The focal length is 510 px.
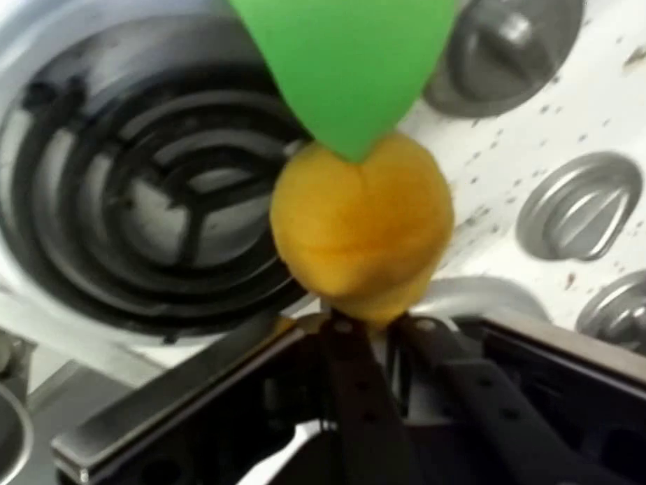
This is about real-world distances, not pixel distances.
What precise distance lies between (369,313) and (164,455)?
0.210ft

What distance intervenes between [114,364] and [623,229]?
0.234m

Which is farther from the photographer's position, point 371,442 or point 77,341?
point 77,341

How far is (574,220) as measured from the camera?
0.231m

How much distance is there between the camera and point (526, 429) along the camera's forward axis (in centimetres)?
8.7

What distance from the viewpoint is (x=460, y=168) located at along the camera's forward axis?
197 millimetres

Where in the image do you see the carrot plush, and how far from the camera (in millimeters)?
(362, 218), 121 millimeters

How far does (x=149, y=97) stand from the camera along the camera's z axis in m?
0.136

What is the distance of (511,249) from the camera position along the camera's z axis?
237 mm

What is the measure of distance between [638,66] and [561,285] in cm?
10.9

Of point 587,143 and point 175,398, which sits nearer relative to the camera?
point 175,398

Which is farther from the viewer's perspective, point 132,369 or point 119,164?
point 132,369

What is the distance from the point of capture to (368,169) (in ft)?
0.399

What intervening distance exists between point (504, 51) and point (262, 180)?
0.277ft

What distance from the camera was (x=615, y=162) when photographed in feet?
0.716

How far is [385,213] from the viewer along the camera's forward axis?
0.400ft

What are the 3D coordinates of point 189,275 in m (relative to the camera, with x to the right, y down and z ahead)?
(-0.047, 0.012, 0.177)

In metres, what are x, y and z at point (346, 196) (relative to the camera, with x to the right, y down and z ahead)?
(0.005, -0.011, 0.121)
